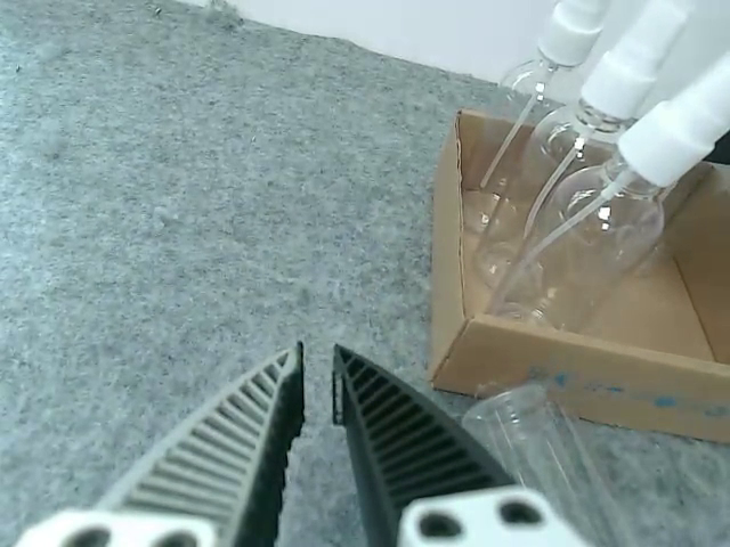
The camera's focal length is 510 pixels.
distance camera the box seen at (572, 366)
10 inches.
Tell me the distance from the viewpoint to point (248, 411).
4 inches.
does the camera sit more than 9.8 inches from point (126, 62)
Reply YES or NO.
YES.
Which lies at a shorter distance from the camera: point (70, 247) or point (16, 70)?
Point (70, 247).
In this image, which is closer: point (716, 291) or point (330, 437)?
Point (330, 437).
